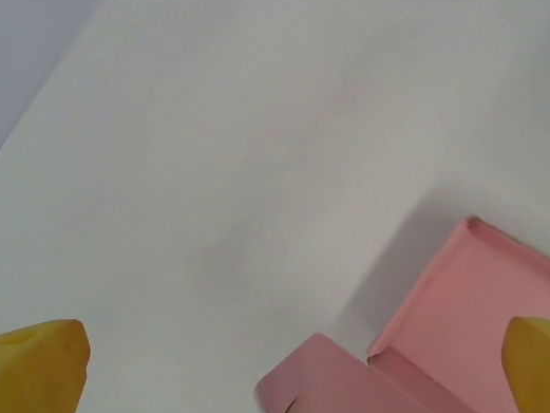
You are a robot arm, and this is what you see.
Which of the spot at column 49, row 370 or the spot at column 234, row 221 is the shorter distance from the camera?
The spot at column 49, row 370
Estimate the true distance between the spot at column 308, row 246 and the spot at column 415, row 246. (in millimeters) A rough figure will do.
Approx. 77 millimeters
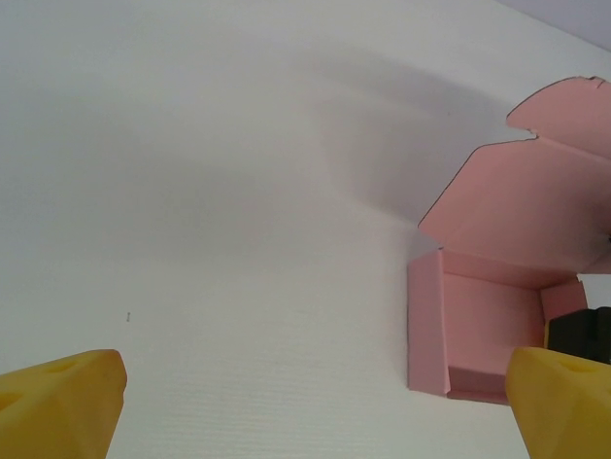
Which of the spot at column 260, row 230 or the spot at column 583, row 414 is the shorter distance from the camera?
The spot at column 583, row 414
Estimate the true distance between the spot at column 583, row 414 and the spot at column 260, row 230. (in millimeters) A rough figure will do.
Approx. 232 millimeters
